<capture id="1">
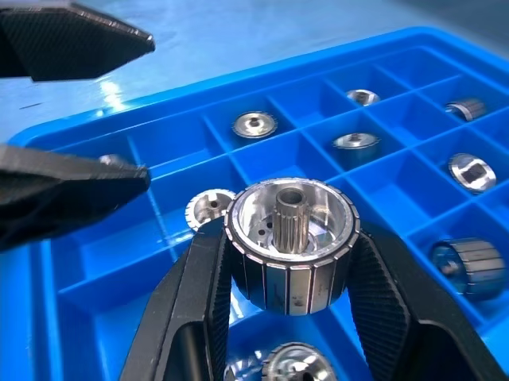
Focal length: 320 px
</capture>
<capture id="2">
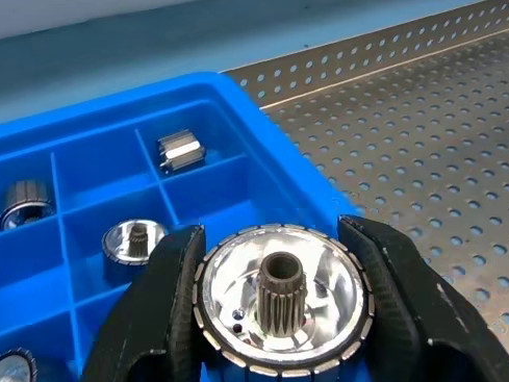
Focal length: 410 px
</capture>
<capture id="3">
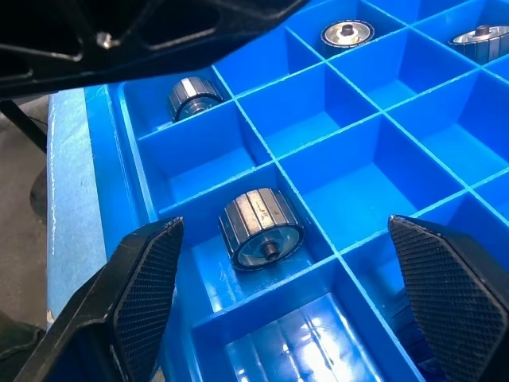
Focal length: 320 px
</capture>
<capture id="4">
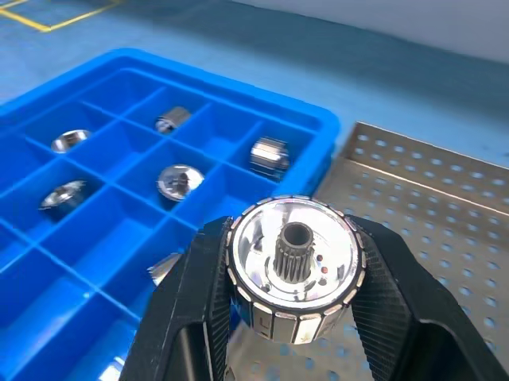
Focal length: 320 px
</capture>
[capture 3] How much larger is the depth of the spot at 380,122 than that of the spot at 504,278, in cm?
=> 8.6 cm
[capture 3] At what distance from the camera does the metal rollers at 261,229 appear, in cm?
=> 12.4 cm
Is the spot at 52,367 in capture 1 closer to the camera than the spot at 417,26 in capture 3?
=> yes
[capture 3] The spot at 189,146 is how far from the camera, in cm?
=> 17.6 cm
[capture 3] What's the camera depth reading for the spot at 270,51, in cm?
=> 20.8 cm
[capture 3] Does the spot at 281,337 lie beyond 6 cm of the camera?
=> yes
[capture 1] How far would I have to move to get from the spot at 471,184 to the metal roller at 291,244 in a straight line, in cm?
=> 19.2 cm
